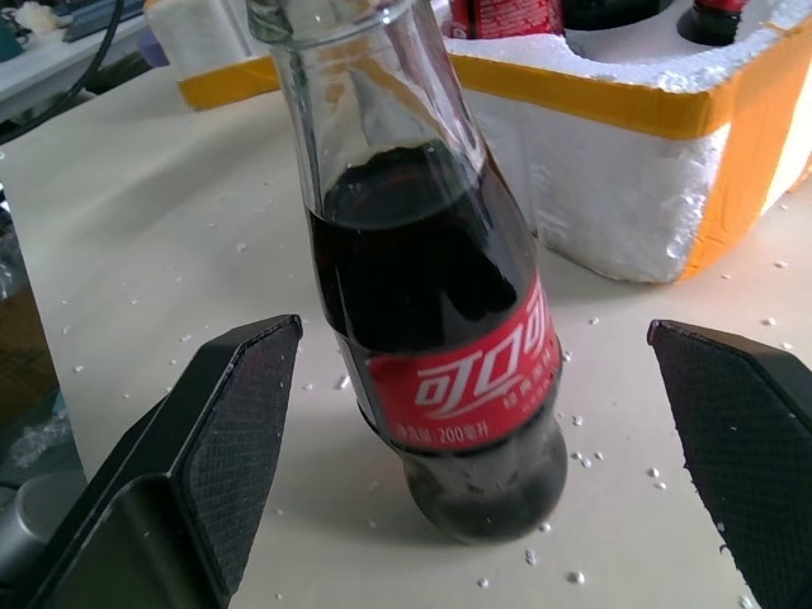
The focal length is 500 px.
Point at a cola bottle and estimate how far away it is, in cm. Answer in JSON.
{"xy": [424, 253], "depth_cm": 10.0}
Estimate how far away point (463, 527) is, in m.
0.166
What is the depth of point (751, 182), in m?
0.197
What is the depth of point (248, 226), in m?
0.349
